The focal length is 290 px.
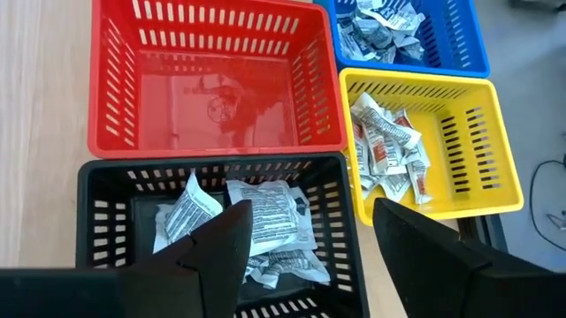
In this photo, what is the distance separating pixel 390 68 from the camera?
0.218 meters

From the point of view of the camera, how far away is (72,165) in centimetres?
19.1

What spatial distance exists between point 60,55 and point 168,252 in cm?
21.8

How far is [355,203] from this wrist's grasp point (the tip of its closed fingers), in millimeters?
88

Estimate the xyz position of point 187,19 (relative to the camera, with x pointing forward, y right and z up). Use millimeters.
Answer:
(202, -69, 100)

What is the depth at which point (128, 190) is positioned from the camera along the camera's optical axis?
0.600 feet

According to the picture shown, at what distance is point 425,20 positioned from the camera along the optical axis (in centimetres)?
30.3

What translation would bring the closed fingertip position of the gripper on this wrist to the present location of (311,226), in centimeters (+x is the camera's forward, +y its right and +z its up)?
(10.6, 1.0, -3.0)

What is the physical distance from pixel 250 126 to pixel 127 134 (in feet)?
0.292

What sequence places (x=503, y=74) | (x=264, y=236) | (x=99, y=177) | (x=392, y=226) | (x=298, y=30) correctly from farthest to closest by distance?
(x=503, y=74), (x=298, y=30), (x=264, y=236), (x=99, y=177), (x=392, y=226)

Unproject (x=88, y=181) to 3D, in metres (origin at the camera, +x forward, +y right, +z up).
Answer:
(0.145, -0.100, -0.010)

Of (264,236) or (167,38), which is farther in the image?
(167,38)

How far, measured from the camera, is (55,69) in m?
0.202

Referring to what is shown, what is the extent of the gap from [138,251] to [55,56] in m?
0.152

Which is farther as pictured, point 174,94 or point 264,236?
point 174,94

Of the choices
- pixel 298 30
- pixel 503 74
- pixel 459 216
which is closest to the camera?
pixel 459 216

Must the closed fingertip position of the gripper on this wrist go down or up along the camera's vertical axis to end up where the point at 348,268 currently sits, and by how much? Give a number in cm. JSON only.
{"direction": "down", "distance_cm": 5.1}

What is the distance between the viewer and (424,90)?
24.6 centimetres

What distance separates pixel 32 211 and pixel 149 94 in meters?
0.107

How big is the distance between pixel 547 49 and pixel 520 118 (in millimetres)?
634

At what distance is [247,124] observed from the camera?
0.233 meters

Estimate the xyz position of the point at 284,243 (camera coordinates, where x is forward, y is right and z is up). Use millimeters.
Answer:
(182, 0, -52)

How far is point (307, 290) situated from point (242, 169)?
105mm

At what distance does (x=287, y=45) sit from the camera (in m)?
0.241

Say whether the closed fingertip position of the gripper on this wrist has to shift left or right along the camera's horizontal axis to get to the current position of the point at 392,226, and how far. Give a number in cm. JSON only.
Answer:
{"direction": "right", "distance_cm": 2.4}

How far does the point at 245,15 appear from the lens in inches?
8.12

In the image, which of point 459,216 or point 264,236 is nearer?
point 264,236
